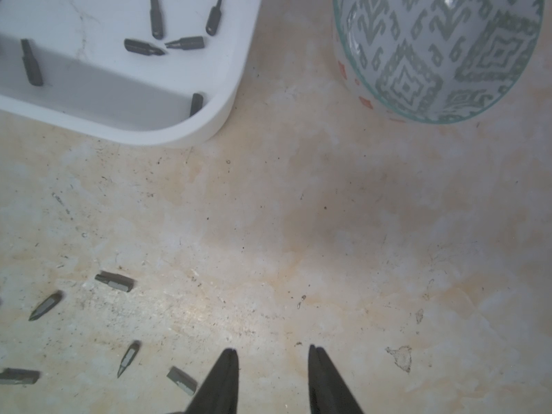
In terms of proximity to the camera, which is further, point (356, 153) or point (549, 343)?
point (549, 343)

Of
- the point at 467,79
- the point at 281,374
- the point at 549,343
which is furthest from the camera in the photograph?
the point at 549,343

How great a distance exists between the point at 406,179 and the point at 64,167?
25.1cm

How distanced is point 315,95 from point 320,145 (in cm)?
3.4

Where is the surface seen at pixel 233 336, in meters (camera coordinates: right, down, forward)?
(-0.034, 0.095, 0.178)

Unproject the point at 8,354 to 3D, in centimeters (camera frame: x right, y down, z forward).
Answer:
(-19.3, 9.9, 16.2)

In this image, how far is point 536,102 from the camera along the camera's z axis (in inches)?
7.68

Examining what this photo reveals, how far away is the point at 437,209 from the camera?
0.626 ft

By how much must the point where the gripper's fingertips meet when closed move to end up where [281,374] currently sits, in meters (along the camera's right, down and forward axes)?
(-0.001, 0.072, 0.092)

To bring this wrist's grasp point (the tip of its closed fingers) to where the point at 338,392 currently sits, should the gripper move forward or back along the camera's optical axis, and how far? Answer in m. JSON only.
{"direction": "back", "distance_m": 0.026}

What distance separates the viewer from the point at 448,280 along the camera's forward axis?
0.641 ft

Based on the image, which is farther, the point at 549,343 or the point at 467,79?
the point at 549,343

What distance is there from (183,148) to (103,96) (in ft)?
0.19

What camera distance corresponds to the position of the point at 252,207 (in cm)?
17.5

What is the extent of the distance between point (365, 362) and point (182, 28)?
0.900 ft

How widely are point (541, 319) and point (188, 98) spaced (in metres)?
0.35

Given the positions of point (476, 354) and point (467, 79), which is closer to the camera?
point (467, 79)

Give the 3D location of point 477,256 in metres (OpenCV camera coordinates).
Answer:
(0.172, 0.039, 0.197)

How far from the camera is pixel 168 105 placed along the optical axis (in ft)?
0.53

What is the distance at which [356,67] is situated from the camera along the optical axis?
0.12 meters

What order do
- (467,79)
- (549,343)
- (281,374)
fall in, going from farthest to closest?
(549,343) → (281,374) → (467,79)

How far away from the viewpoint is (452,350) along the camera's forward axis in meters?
0.20

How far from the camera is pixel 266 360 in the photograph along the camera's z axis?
18.2 cm

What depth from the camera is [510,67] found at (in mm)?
135

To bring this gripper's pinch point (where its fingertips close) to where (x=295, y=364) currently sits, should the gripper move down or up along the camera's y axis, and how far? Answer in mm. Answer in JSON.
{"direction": "down", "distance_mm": 65}

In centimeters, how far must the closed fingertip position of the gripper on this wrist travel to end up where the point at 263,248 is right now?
8.9

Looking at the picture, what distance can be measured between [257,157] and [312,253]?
0.262 ft
